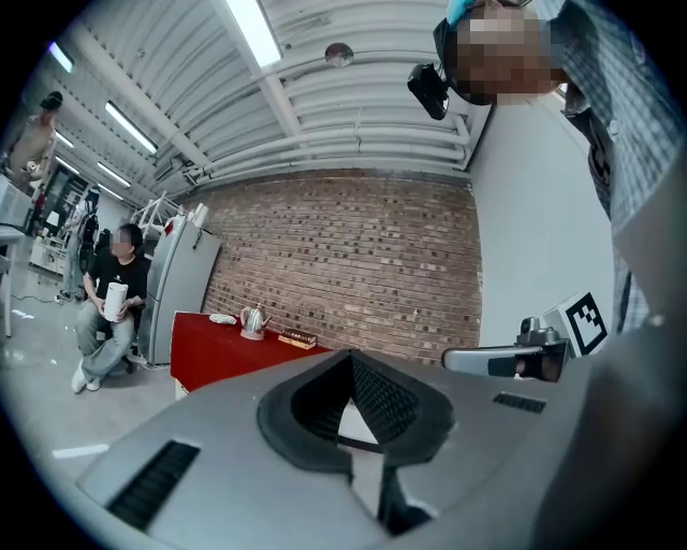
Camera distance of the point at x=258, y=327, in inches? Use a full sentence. The point at x=258, y=327 is at a depth of 37.8 inches.
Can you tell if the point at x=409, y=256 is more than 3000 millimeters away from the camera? No.
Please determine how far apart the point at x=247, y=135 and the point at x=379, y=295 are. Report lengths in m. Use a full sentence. The point at x=247, y=135 and the point at x=379, y=295 are 2.546 meters apart.
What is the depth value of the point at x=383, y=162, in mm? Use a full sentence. The camera sees the point at x=383, y=162 at a depth of 1463 millimeters.
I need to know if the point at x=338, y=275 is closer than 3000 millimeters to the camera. Yes.
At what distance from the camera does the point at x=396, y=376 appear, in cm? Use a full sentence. The camera is separated from the point at x=396, y=376 by 6.7 centimeters.
